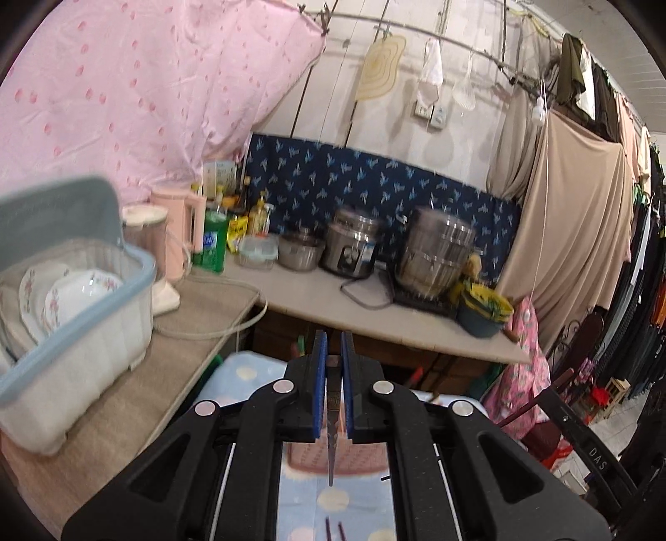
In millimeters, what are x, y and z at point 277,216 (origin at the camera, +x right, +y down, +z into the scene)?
(-295, -278, 1288)

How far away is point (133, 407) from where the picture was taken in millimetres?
267

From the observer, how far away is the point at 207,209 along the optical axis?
0.910 metres

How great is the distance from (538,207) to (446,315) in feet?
2.481

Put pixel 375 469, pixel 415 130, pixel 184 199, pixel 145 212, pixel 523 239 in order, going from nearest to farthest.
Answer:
1. pixel 375 469
2. pixel 145 212
3. pixel 184 199
4. pixel 523 239
5. pixel 415 130

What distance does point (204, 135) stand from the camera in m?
0.790

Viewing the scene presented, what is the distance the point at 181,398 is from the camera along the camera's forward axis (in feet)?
1.093

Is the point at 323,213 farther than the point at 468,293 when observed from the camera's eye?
Yes

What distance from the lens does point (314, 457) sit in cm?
31.1

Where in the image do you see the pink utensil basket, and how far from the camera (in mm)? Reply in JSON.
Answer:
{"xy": [358, 460], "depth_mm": 318}

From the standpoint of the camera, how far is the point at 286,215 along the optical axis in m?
1.281

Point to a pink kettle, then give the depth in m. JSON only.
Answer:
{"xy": [183, 233], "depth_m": 0.601}

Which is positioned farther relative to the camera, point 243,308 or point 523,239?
point 523,239

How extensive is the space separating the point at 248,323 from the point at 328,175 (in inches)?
33.29

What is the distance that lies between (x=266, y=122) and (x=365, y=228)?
0.789 metres

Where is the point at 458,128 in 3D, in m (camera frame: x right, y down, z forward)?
(0.667, -0.755, 1.103)

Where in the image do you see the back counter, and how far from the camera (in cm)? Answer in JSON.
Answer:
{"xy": [333, 300], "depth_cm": 85.3}

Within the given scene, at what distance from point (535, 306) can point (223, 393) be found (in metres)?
1.511

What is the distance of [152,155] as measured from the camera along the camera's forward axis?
0.537m

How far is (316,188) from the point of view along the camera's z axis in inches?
46.95

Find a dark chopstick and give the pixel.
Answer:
(331,454)
